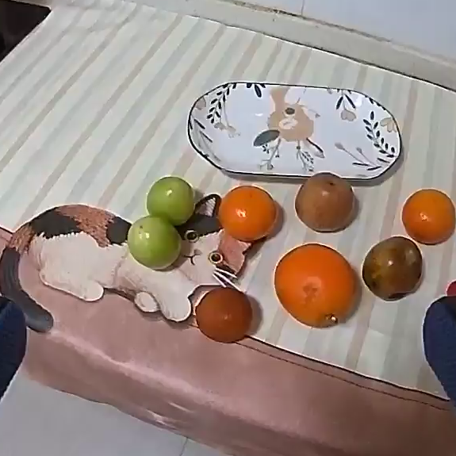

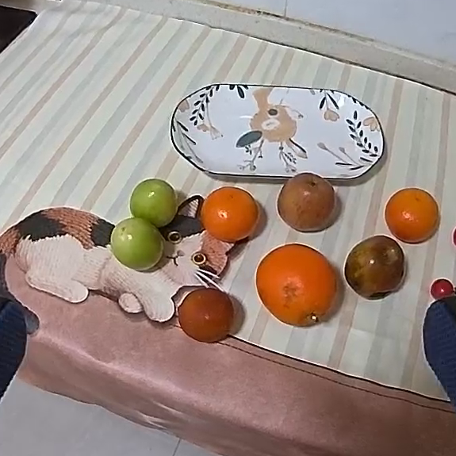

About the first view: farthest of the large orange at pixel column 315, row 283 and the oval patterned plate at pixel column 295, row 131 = the oval patterned plate
